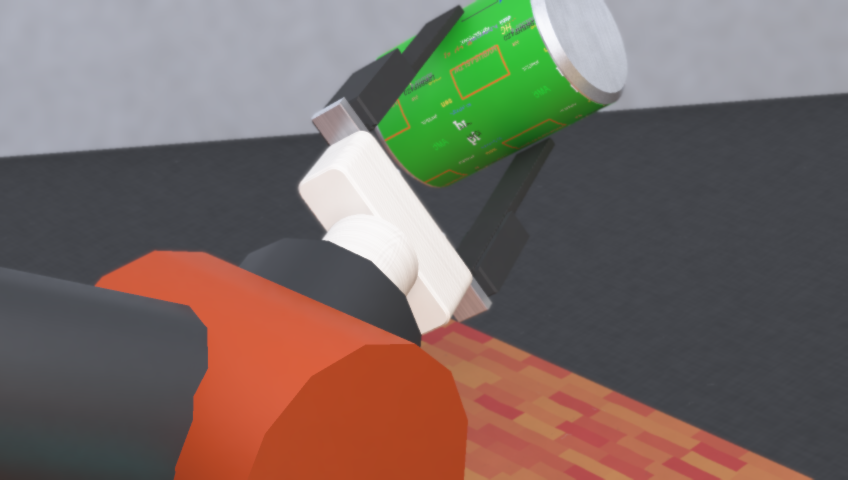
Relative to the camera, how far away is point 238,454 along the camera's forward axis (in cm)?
56.4

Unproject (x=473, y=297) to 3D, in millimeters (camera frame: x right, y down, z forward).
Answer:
(21, 25, 772)

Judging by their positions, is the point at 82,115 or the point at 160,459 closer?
the point at 160,459

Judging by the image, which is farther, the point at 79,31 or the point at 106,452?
the point at 79,31

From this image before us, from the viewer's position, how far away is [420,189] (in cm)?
289.1

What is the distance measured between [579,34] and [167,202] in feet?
7.101

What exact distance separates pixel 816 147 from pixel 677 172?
234 millimetres

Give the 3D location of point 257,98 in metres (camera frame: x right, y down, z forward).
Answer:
(-0.289, -0.246, 3.111)

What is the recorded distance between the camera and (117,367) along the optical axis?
22.50 inches

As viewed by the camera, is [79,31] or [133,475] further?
[79,31]

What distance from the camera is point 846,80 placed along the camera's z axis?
10.026ft

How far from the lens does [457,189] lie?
9.440 ft

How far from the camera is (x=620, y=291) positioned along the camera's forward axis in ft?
8.297

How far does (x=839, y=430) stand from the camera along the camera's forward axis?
217.1cm

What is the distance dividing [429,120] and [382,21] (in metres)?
2.207

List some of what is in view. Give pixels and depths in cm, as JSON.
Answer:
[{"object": "can", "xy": [503, 85], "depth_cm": 83.1}]

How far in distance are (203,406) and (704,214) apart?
2194mm

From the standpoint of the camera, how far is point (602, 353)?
238.5 cm
